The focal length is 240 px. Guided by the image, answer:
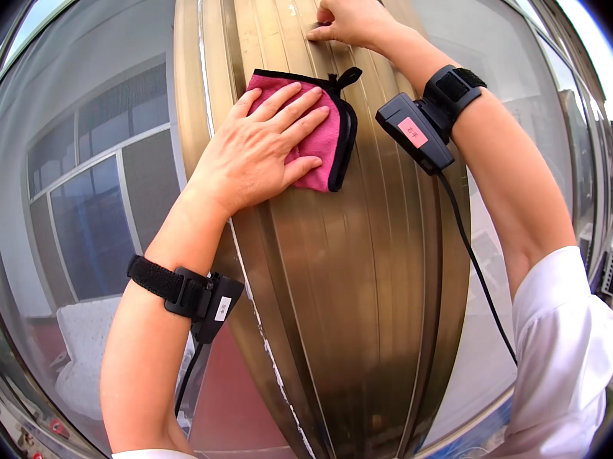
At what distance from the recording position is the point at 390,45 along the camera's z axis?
14.7 cm

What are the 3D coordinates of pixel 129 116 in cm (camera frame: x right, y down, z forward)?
(-237.0, -155.1, 224.0)

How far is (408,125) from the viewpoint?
15.9 cm

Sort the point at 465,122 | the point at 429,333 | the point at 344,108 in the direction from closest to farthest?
1. the point at 465,122
2. the point at 344,108
3. the point at 429,333

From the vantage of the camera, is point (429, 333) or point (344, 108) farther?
point (429, 333)

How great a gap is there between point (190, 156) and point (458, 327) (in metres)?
0.481

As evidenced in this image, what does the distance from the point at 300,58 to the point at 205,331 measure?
0.321m

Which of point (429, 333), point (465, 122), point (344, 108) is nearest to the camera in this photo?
point (465, 122)

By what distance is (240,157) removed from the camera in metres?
0.199

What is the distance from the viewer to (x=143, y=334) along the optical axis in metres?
0.118

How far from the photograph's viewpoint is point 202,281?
16.7 cm

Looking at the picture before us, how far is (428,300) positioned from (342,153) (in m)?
0.258

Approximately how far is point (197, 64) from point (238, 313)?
29.8 cm

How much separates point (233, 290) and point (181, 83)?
0.773 feet

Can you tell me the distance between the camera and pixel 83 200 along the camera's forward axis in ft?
4.286

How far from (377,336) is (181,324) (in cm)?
58.2

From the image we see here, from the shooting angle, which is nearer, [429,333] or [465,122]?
[465,122]

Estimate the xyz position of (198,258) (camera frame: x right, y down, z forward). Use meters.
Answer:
(-0.082, 0.022, 0.166)

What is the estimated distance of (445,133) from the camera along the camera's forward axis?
0.157 metres

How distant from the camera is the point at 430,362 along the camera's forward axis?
33.2cm

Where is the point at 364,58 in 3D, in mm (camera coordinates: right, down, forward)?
(80, -231, 250)

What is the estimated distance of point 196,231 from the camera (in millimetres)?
169
